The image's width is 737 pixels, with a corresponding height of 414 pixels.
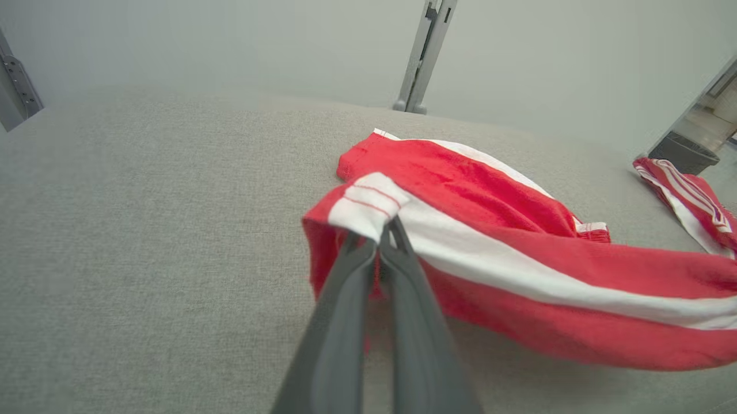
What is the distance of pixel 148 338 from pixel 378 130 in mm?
323

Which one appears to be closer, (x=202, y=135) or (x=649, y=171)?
(x=202, y=135)

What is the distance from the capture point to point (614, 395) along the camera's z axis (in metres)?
0.22

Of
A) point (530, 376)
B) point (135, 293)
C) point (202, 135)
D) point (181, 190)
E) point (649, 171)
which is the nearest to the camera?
point (135, 293)

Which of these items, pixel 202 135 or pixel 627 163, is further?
pixel 627 163

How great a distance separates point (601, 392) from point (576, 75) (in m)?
0.96

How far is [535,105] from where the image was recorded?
35.97 inches

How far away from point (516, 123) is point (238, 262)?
1.00 meters

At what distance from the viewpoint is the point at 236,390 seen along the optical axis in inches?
6.41

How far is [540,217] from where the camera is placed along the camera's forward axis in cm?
30.5

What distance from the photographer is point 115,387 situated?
15.0cm

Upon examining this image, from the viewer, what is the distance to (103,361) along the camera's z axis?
0.511 feet

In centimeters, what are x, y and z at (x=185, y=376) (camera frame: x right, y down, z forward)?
(-10.9, 10.8, 16.1)

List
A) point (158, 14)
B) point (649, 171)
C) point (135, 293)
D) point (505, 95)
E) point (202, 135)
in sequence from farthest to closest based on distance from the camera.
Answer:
point (505, 95)
point (158, 14)
point (649, 171)
point (202, 135)
point (135, 293)

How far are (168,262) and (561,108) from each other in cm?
113.8

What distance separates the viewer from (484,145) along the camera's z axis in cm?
43.9

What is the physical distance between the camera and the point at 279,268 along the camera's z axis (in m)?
0.22

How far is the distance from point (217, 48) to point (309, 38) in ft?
0.76

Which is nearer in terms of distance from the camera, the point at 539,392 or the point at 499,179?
the point at 539,392

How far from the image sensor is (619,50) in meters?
0.81

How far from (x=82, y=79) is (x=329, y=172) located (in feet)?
2.73

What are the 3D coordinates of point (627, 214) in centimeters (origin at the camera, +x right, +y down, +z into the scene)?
(36.9, 2.5, 38.5)

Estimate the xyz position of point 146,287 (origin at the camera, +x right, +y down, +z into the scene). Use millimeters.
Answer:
(-153, 63, 188)
